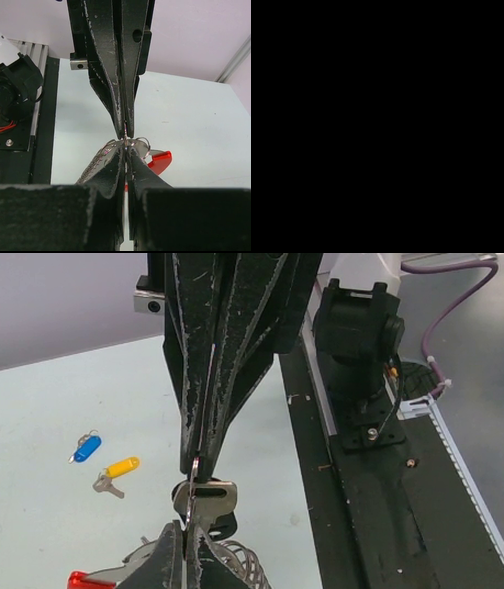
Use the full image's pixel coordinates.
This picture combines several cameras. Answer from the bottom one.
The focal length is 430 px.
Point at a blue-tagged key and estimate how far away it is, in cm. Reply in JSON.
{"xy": [88, 449], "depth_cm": 61.8}
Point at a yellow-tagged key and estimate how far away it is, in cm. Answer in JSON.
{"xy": [118, 472], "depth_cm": 57.5}
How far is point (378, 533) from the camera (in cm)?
43.0
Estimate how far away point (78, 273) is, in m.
0.747
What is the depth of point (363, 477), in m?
0.474
